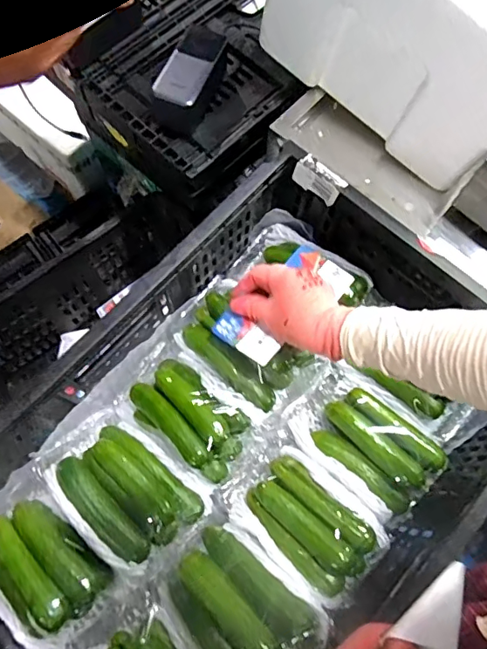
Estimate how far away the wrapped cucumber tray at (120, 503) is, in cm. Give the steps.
Edge pixels: (89, 446), (170, 543)
Physical span ≈ 14.2 cm
Span in the image = √((170 - 89)² + (543 - 446)²) = 126 px
Focal length ≈ 490 px
Depth = focal length · physical span / span in the image = 490 · 14.2 / 126 = 55.2 cm
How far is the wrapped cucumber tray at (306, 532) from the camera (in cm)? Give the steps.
Edge pixels: (254, 471), (360, 576)
Physical span ≈ 16.1 cm
Span in the image = √((360 - 254)² + (576 - 471)²) = 149 px
Depth = focal length · physical span / span in the image = 490 · 16.1 / 149 = 52.9 cm
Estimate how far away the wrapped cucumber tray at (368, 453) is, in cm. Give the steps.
Edge pixels: (316, 392), (425, 491)
Physical span ≈ 17.2 cm
Span in the image = √((425 - 316)² + (491 - 392)²) = 147 px
Depth = focal length · physical span / span in the image = 490 · 17.2 / 147 = 57.3 cm
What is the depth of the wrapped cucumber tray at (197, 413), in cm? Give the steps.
Edge pixels: (130, 388), (228, 473)
Physical span ≈ 15.2 cm
Span in the image = √((228 - 130)² + (473 - 388)²) = 130 px
Depth = focal length · physical span / span in the image = 490 · 15.2 / 130 = 57.3 cm
